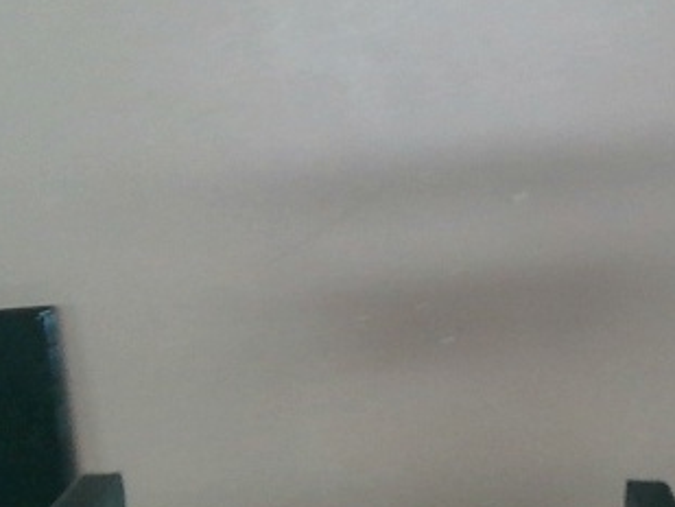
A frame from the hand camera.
<question>Can you tell if the phone at (7, 420) is more than 80 cm away from the camera?
A. No
B. Yes</question>
<answer>A</answer>
<question>Need depth of the spot at (365, 12) from the camera.
A. 100 cm
B. 12 cm
C. 24 cm
D. 49 cm</question>
<answer>D</answer>
<question>how far away is the spot at (597, 315) from the camera in this shot
A. 79 cm
B. 51 cm</question>
<answer>B</answer>
<question>the spot at (433, 51) or the spot at (221, 481) nearer to camera
A. the spot at (433, 51)
B. the spot at (221, 481)</question>
<answer>A</answer>
<question>What's the range from the camera to the spot at (62, 33)?
A. 8 cm
B. 52 cm
C. 15 cm
D. 27 cm</question>
<answer>B</answer>
<question>Quick one: depth of the spot at (453, 171)?
A. 25 cm
B. 50 cm
C. 102 cm</question>
<answer>B</answer>
<question>What's the camera's distance to the spot at (472, 368)?
A. 24 cm
B. 53 cm
C. 11 cm</question>
<answer>B</answer>
